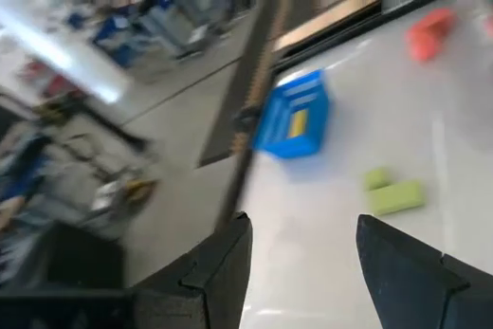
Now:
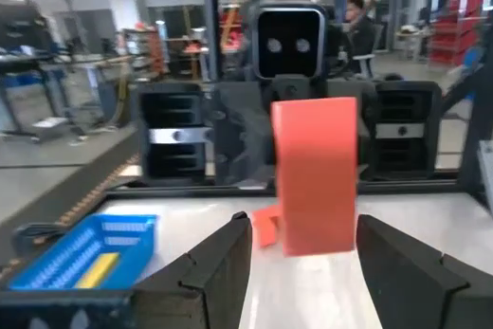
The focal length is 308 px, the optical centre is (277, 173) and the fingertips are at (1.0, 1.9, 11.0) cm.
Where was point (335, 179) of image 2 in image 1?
out of view
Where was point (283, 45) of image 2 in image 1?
out of view
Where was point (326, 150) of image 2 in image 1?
out of view
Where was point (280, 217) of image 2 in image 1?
[446, 18]
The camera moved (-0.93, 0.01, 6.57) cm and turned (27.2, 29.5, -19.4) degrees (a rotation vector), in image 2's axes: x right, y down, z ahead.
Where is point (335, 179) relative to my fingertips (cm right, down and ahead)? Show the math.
In image 1: out of view, so can't triangulate
Estimated depth ~ 11.5 cm
Right of the camera = (x - centre x) * depth / focal length = (335 - 277) * 11.5 / 308 = 2.2 cm
Down from the camera = (y - centre y) * depth / focal length = (179 - 173) * 11.5 / 308 = 0.2 cm
From the fingertips = (right, down, depth) - fingertips = (2.2, 0.2, 11.5) - (1.0, 1.9, 11.0) = (1.2, -1.7, 0.5) cm
Would the fingertips close on that exact spot? maybe
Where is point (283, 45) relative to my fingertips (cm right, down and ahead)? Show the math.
In image 1: out of view, so can't triangulate
Estimated depth ~ 19.3 cm
Right of the camera = (x - centre x) * depth / focal length = (283 - 277) * 19.3 / 308 = 0.4 cm
Down from the camera = (y - centre y) * depth / focal length = (45 - 173) * 19.3 / 308 = -8.0 cm
From the fingertips = (right, down, depth) - fingertips = (0.4, -8.0, 19.3) - (1.0, 1.9, 11.0) = (-0.6, -9.9, 8.3) cm
Would the fingertips close on that exact spot? no
